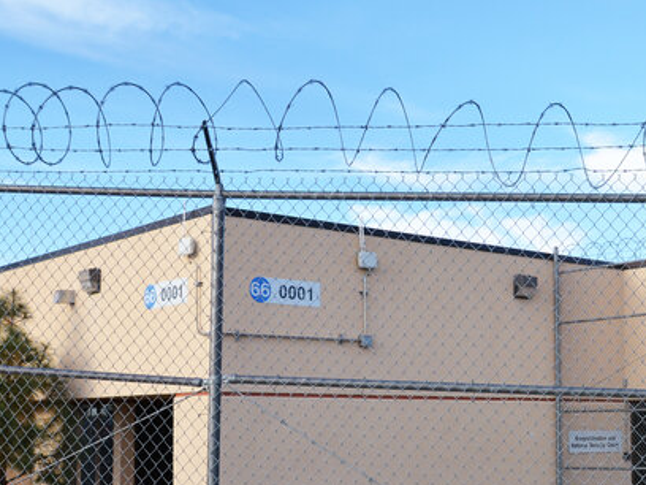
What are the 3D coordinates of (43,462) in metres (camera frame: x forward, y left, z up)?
(14.59, 3.68, -2.91)

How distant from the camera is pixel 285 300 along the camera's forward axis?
13651 mm

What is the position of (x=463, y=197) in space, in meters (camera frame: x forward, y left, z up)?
(5.88, -0.76, 0.24)

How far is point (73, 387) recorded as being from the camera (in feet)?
50.0

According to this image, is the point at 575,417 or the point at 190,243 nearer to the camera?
the point at 190,243

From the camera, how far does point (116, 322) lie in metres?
14.6

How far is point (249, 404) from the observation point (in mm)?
12999

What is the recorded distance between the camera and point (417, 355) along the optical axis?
48.7 ft

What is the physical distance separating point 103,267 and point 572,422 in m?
7.41

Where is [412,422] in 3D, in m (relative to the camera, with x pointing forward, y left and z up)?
(14.63, -1.21, -2.44)

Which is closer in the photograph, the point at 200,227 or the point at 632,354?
the point at 200,227

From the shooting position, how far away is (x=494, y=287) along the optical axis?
1589 centimetres

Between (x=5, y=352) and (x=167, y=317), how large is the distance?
2844 millimetres

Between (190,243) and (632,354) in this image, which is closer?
(190,243)

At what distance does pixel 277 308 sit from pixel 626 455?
6.74m

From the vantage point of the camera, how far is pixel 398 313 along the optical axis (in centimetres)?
1472

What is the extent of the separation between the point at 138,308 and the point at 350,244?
112 inches

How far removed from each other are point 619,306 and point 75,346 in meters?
8.71

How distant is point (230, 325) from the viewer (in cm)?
1310

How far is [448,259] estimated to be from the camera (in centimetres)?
1544

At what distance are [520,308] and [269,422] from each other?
481 cm
